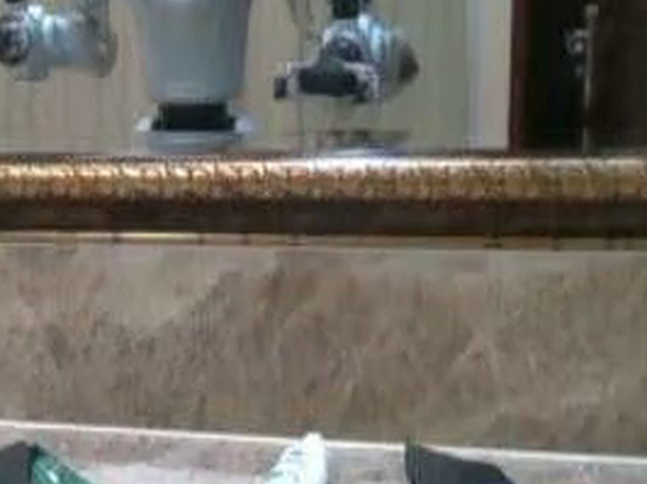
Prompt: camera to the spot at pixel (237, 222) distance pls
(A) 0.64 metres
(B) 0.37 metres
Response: A

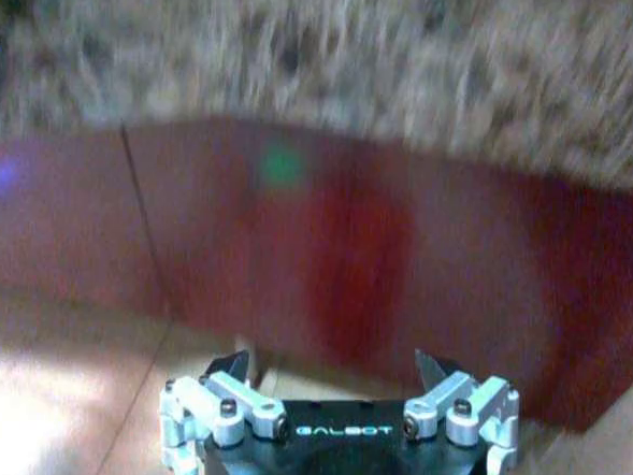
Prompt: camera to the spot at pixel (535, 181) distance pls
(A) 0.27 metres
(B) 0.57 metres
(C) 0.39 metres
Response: C

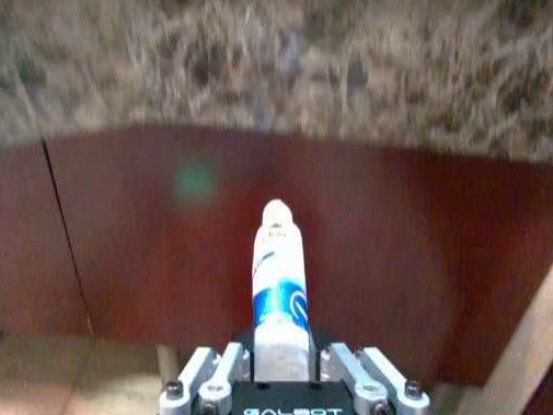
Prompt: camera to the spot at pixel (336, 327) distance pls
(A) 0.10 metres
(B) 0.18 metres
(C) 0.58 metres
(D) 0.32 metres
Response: C

